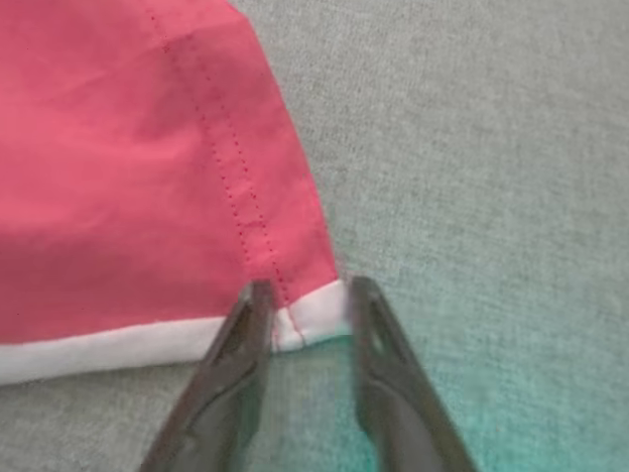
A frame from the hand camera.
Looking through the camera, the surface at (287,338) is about 0.10 metres away.
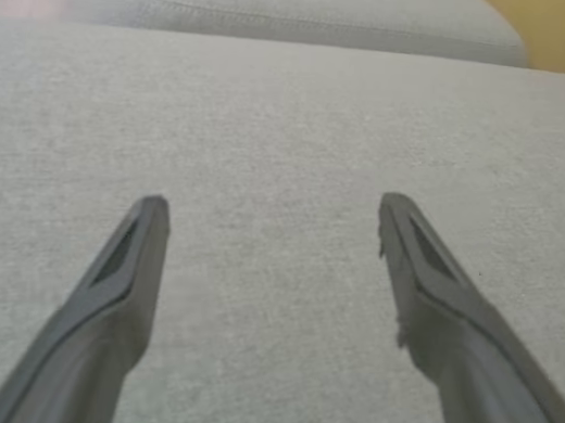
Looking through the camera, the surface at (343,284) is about 0.21 metres away.
